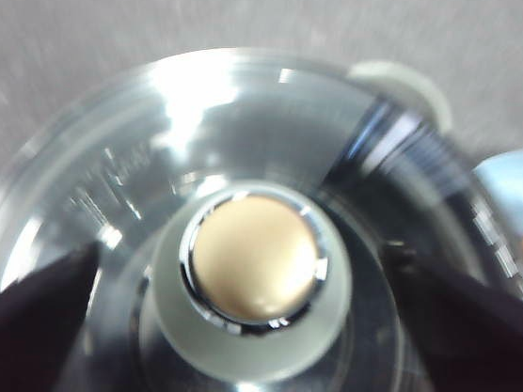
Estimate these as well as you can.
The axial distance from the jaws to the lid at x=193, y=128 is 10.7 cm.
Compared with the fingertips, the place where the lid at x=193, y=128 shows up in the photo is higher.
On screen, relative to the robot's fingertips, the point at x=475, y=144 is higher.
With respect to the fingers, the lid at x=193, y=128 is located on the left.
